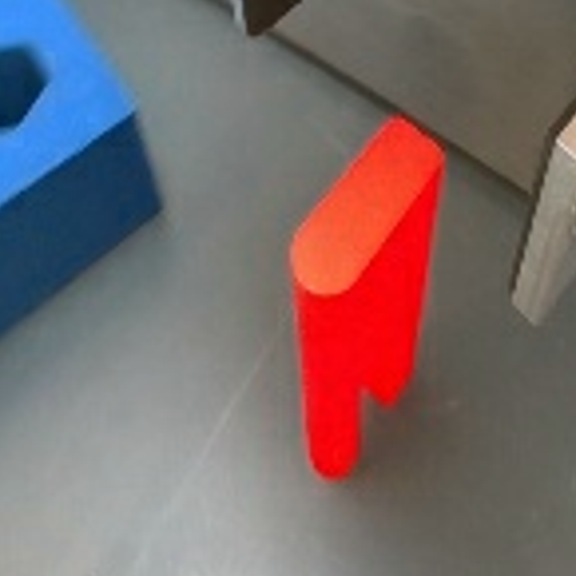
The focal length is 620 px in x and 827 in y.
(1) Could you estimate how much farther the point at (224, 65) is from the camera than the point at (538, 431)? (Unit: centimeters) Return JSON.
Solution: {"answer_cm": 10.0}
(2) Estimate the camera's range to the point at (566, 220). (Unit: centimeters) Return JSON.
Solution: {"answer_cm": 11.9}
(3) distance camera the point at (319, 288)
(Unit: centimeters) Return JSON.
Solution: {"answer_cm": 16.0}
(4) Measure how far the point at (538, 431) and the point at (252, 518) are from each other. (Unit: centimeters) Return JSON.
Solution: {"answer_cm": 11.6}
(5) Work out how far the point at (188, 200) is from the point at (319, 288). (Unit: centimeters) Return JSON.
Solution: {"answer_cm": 15.9}
